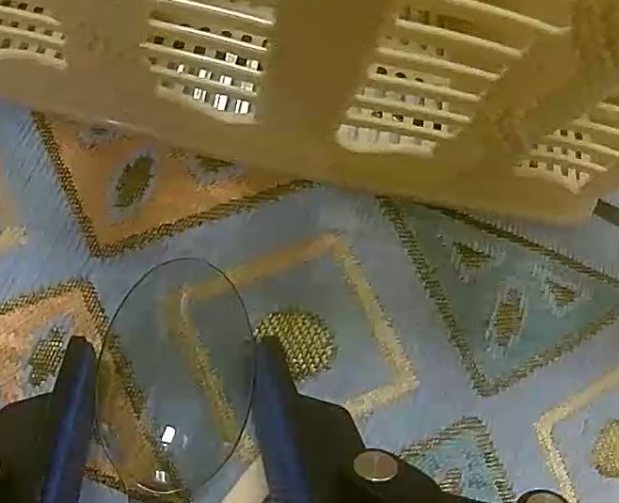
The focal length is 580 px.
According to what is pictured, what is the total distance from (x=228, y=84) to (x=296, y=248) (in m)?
0.04

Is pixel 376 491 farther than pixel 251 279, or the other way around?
pixel 251 279

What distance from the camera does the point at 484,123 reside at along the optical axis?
115mm

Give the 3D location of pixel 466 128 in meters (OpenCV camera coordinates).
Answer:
(0.034, -0.025, 0.119)

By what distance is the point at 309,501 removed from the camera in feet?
0.25

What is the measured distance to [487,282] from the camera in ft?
0.50

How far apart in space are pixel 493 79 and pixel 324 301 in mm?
68

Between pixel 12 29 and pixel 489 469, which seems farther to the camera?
pixel 489 469

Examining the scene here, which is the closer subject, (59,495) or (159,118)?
(59,495)

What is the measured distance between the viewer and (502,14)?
3.15 inches

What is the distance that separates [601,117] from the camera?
109 mm

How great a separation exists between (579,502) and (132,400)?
5.03 inches

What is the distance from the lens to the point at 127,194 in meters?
0.14

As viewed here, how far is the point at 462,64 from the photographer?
9.7 centimetres

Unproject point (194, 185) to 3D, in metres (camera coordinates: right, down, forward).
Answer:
(-0.029, -0.017, 0.143)

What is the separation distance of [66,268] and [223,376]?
0.152ft

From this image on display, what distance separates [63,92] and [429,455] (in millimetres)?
128

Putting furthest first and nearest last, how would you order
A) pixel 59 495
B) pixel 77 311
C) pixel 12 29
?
pixel 77 311 > pixel 12 29 > pixel 59 495

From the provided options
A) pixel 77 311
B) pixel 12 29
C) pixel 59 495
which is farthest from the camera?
pixel 77 311

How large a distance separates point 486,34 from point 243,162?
0.245 ft

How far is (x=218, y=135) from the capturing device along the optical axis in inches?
5.33

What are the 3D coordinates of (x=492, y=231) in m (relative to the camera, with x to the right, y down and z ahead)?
(0.051, -0.005, 0.156)

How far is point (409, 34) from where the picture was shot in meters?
0.09
